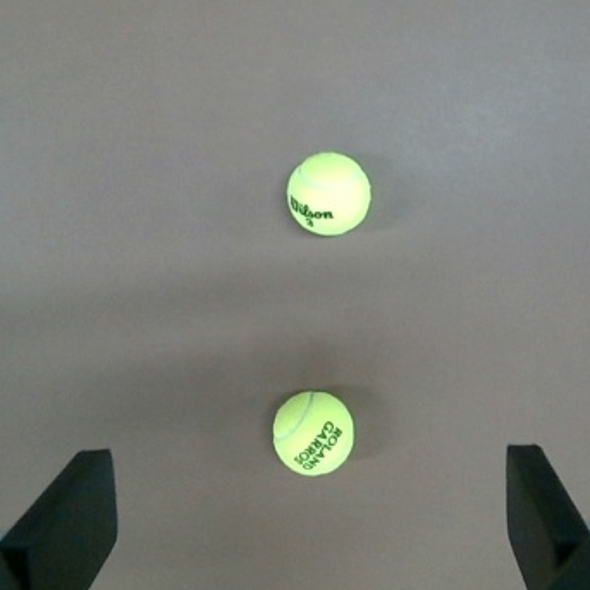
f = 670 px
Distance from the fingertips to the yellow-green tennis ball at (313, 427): 0.381 meters.
